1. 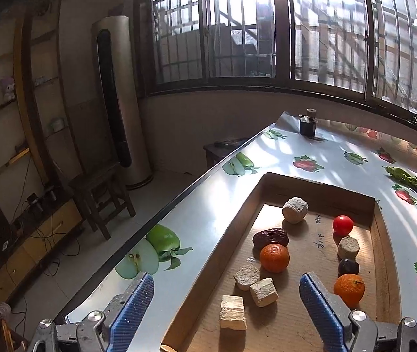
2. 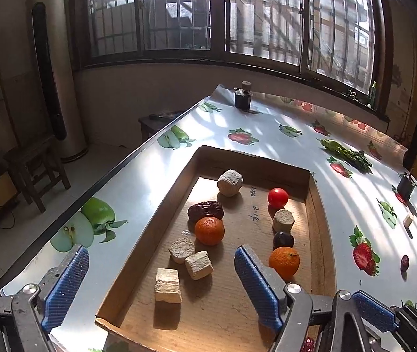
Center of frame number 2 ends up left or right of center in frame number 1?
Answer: right
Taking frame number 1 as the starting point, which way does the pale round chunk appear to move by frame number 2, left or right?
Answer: left
